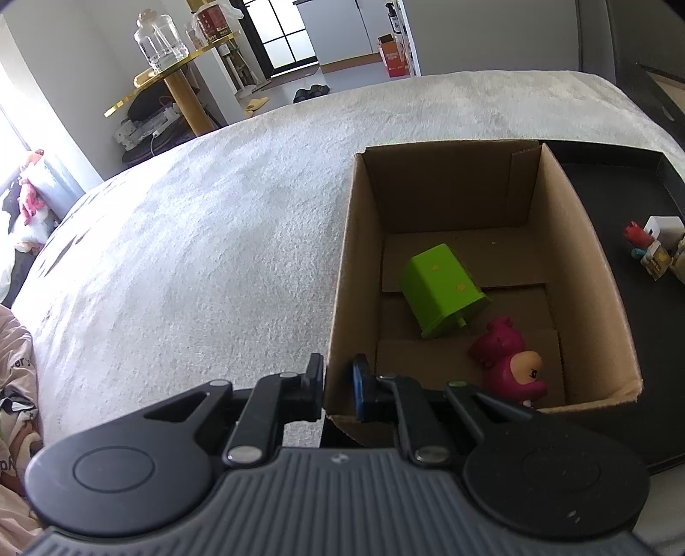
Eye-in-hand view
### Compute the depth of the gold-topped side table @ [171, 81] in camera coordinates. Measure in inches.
Seen from the camera, the gold-topped side table @ [171, 81] lies at a depth of 30.0 inches.

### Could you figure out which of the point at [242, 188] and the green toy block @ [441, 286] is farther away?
Of the point at [242, 188] and the green toy block @ [441, 286], the camera is farther from the point at [242, 188].

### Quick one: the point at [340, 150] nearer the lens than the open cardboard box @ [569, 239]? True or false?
False

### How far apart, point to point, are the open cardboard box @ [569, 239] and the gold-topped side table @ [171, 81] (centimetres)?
Taking depth into account, the open cardboard box @ [569, 239] and the gold-topped side table @ [171, 81] are 110.3 centimetres apart.

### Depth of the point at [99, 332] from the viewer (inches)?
The depth of the point at [99, 332] is 14.3 inches.

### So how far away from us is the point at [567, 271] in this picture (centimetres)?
The point at [567, 271] has a depth from the camera of 16.2 centimetres.

